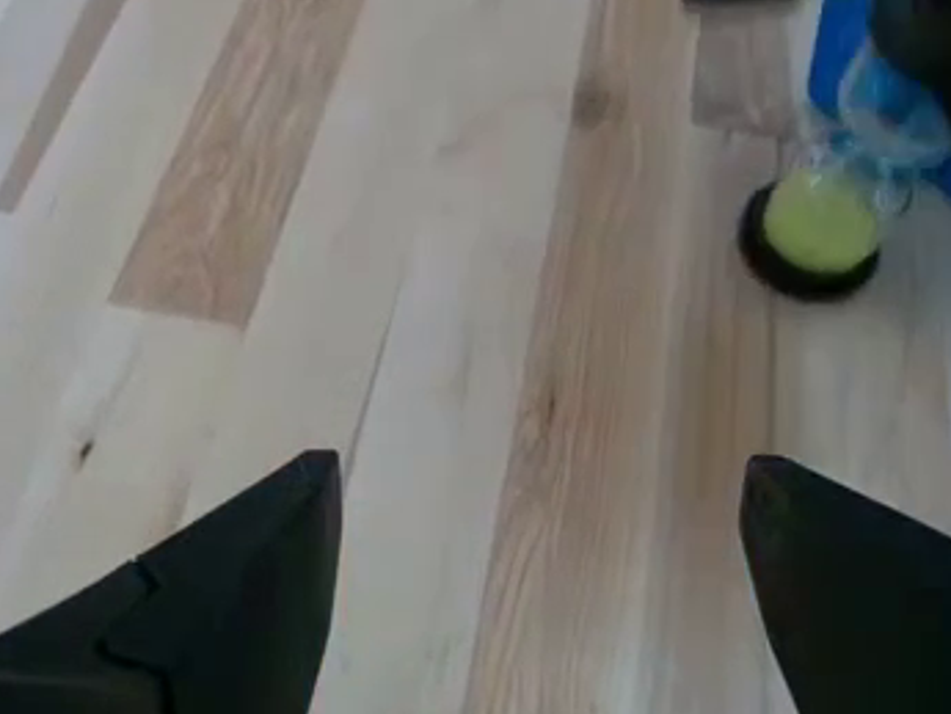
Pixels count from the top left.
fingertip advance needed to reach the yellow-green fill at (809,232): 18.8 centimetres
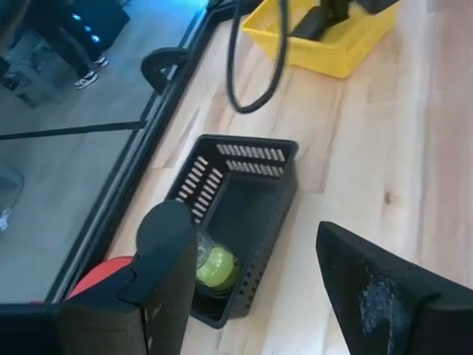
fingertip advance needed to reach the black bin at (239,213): 19.0 centimetres
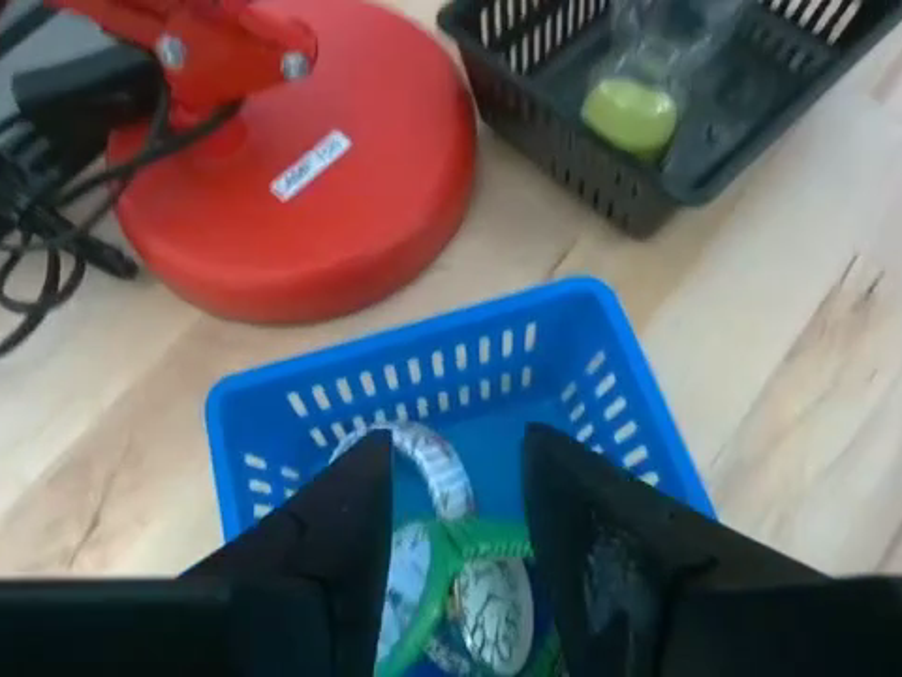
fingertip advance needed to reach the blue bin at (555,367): 8.3 centimetres
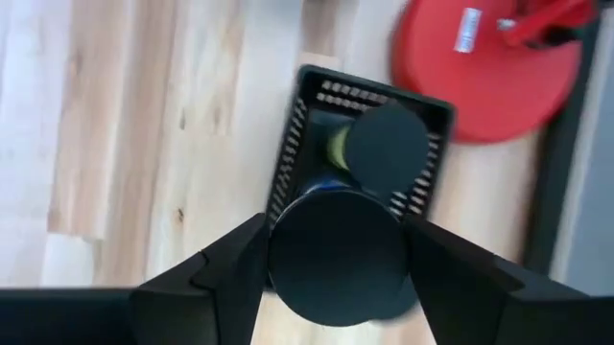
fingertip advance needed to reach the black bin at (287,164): 12.2 centimetres
